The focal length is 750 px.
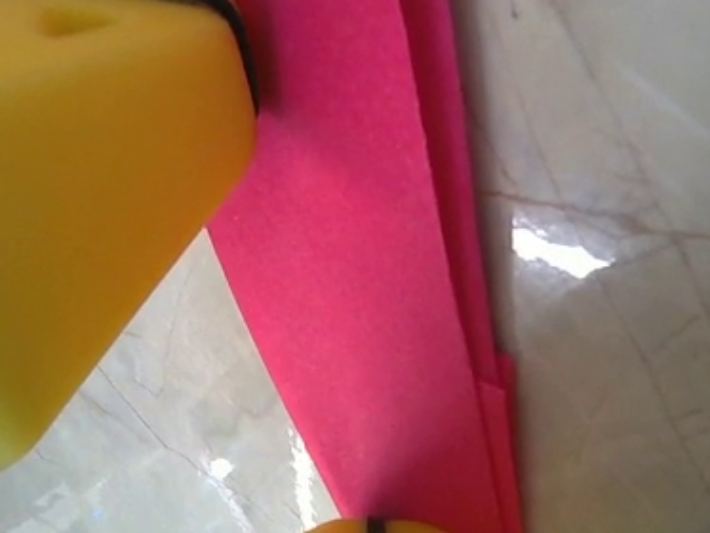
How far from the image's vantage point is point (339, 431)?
8.9 centimetres

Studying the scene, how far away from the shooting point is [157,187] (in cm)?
6.2

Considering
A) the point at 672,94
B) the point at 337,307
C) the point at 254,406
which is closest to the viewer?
the point at 672,94

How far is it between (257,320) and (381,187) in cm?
3.2

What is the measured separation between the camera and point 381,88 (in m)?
0.063

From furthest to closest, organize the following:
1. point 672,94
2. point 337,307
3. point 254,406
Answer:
point 254,406
point 337,307
point 672,94

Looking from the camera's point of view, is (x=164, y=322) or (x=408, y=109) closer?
(x=408, y=109)

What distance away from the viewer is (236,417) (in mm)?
112

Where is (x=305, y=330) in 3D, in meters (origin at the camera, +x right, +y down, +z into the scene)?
(-0.006, 0.007, 0.086)

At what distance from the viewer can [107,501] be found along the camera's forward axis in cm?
17.9

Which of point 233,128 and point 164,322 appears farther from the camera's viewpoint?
point 164,322

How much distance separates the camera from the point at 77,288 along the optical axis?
58 millimetres

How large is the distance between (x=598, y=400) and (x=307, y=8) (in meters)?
0.042

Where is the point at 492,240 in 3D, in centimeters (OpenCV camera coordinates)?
(1.2, -0.2, 6.4)

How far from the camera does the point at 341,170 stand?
7.0 centimetres

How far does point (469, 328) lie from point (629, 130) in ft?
0.079

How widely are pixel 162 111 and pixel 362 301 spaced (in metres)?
0.028

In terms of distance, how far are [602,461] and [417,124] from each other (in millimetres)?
33

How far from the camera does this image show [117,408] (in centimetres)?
14.7

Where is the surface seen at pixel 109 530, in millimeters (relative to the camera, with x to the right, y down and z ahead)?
(-62, 67, 188)

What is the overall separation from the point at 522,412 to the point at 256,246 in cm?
3.5

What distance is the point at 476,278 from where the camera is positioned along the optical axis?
2.57 inches
